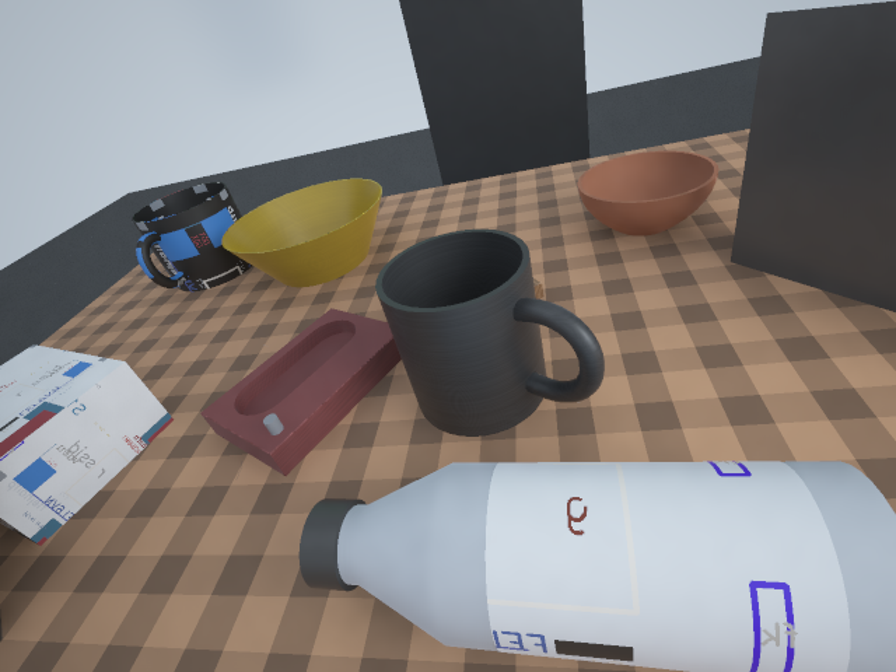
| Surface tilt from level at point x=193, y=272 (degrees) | 88 deg |
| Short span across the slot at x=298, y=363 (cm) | 3 centimetres |
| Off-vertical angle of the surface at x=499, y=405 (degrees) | 0 deg |
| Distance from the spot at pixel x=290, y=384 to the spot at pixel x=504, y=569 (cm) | 20 centimetres |
